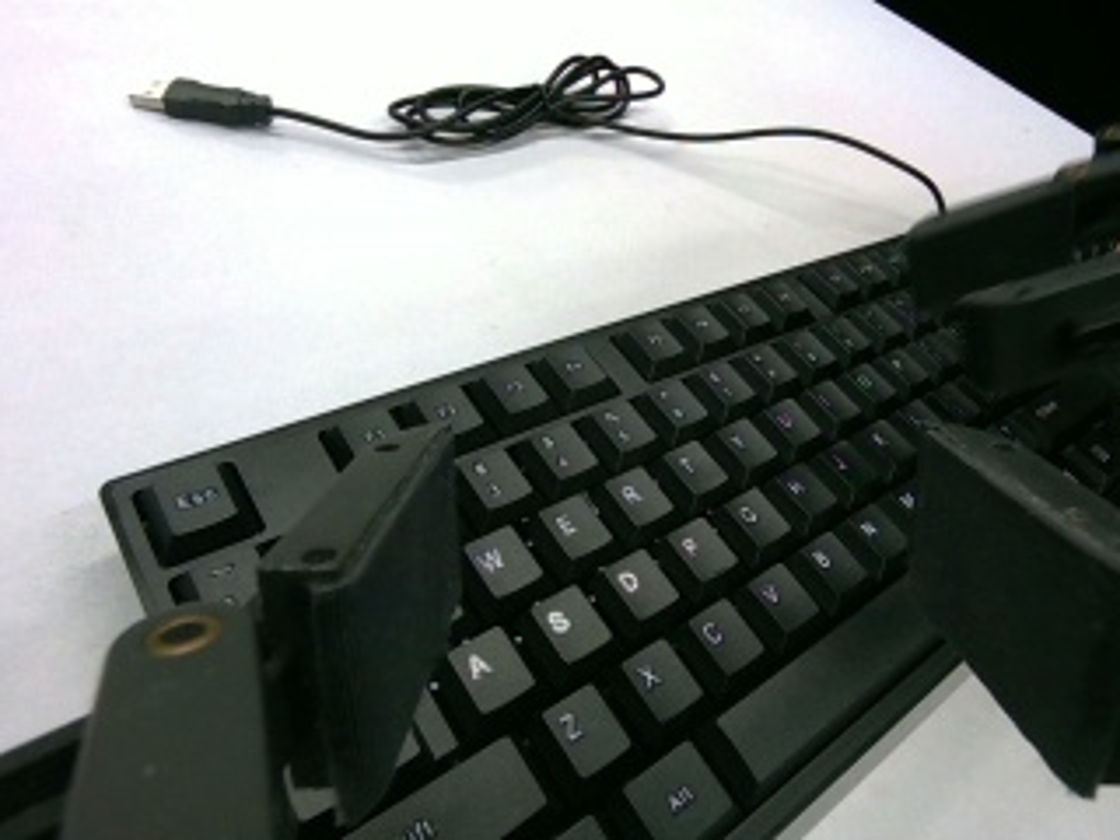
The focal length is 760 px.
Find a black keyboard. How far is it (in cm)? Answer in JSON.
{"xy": [694, 645], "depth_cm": 16.3}
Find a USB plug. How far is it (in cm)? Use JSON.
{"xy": [190, 99], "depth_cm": 25.8}
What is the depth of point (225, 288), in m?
0.212
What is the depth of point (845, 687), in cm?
16.7
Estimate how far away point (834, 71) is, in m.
0.474
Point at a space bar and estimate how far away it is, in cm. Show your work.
Location: (771, 729)
Edge pixels: (795, 659), (846, 725)
Apparent size = √((846 - 795)² + (725 - 659)²) = 83 px
Real size ≈ 1.7 cm
Depth = focal length × real size / apparent size = 760 × 1.7 / 83 = 15.6 cm
